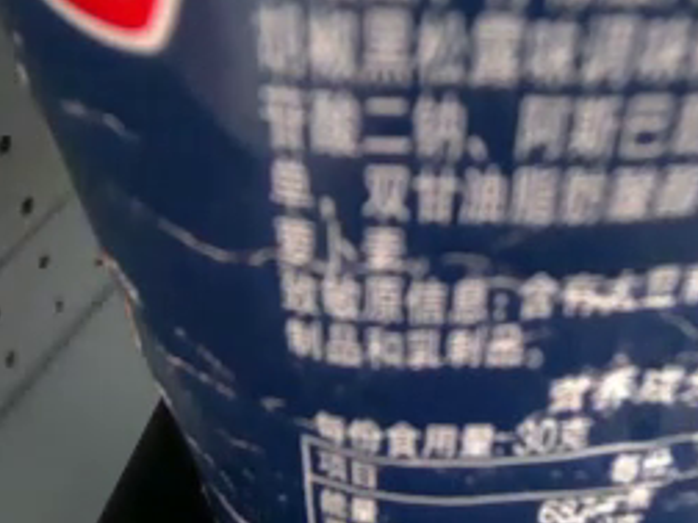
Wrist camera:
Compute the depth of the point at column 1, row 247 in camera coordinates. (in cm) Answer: ~28.2 cm
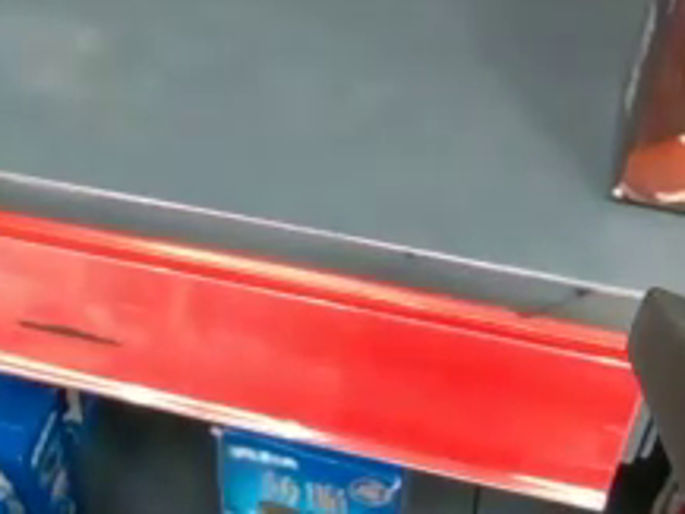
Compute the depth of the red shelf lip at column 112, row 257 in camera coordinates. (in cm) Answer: ~23.2 cm
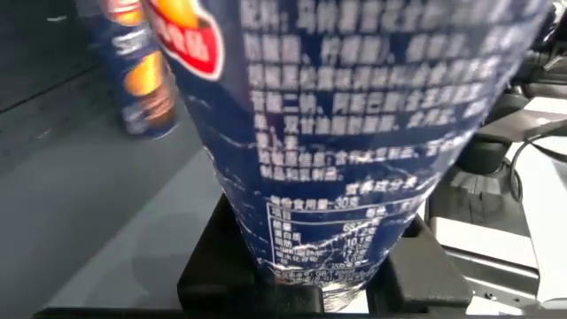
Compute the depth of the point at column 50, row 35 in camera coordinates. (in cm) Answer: ~29.9 cm
